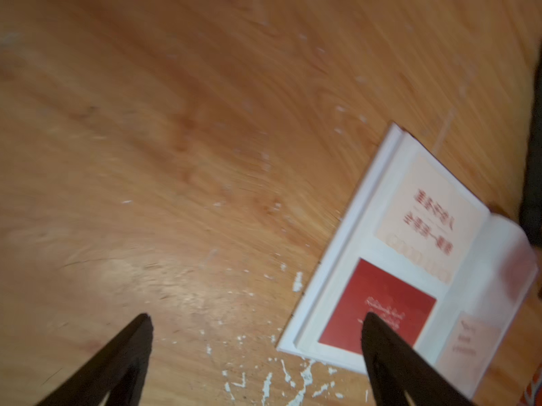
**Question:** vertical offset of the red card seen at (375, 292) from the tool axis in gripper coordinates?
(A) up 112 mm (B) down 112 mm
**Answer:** (B)

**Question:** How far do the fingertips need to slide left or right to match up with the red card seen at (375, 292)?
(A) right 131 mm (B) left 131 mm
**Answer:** (A)

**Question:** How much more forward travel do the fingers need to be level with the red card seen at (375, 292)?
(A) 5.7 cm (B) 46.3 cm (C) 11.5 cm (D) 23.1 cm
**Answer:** (C)

